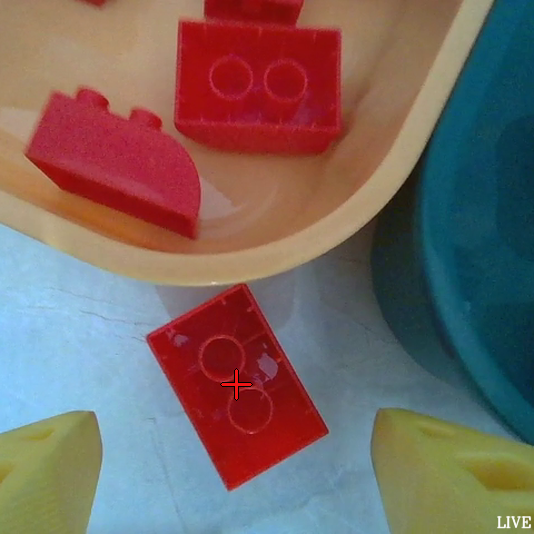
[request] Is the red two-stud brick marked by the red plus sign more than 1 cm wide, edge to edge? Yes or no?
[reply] Yes.
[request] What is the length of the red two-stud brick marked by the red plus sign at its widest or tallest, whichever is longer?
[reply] Around 4.8 cm.
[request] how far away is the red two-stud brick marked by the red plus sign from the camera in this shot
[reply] Around 12.1 cm.
